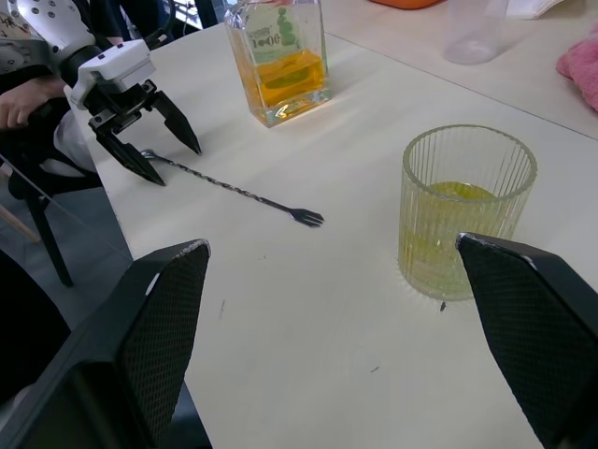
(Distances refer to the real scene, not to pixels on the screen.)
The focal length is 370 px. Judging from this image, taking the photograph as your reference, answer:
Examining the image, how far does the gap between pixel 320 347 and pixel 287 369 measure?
25 mm

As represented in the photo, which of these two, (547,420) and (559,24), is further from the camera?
(559,24)

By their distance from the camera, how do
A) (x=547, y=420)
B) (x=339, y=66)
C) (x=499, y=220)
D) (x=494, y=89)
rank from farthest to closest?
(x=339, y=66), (x=494, y=89), (x=499, y=220), (x=547, y=420)

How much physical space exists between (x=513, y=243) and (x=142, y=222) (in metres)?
0.319

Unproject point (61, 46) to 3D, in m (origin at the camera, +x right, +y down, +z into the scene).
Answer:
(-0.209, -0.156, 0.326)

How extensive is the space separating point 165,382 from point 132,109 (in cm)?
33.8

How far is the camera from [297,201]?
1.074 feet

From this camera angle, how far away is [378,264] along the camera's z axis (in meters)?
0.271

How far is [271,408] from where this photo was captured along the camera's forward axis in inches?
8.39

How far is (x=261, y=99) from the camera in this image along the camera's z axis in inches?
15.67

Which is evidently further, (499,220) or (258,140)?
(258,140)

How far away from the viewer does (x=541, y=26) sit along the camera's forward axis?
0.478 m

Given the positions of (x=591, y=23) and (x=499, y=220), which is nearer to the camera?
(x=499, y=220)

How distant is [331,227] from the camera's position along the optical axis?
300 mm

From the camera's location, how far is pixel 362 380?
21.6 cm

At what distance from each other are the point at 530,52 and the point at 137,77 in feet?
1.451

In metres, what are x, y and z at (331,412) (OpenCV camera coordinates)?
(0.020, 0.107, 0.206)

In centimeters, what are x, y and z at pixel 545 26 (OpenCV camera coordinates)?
(32.7, -25.5, 47.6)

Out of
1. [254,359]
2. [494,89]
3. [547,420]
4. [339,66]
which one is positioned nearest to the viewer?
[547,420]

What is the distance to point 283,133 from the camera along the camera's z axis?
0.405m

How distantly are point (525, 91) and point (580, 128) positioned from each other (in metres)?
0.077

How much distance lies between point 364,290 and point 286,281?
0.057 m

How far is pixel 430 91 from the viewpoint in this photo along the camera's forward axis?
41.5 cm
